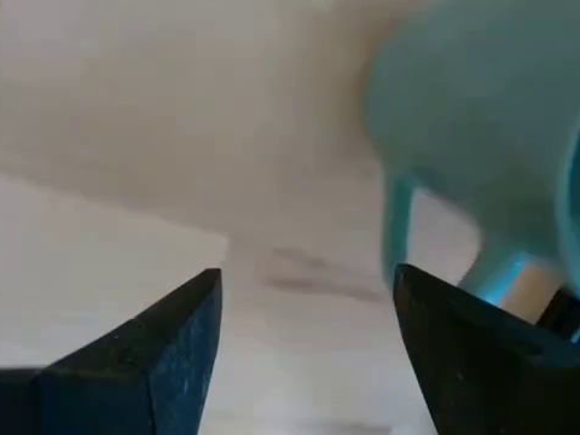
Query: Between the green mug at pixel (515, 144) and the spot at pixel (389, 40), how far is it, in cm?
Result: around 7.7 cm
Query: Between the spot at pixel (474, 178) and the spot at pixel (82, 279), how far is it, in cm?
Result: around 13.9 cm
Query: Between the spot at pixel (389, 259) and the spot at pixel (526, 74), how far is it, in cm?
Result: around 10.8 cm
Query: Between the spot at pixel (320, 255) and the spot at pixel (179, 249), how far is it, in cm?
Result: around 6.2 cm
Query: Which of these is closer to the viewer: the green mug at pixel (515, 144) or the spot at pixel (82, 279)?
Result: the green mug at pixel (515, 144)
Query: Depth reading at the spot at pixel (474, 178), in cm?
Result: around 10.0 cm
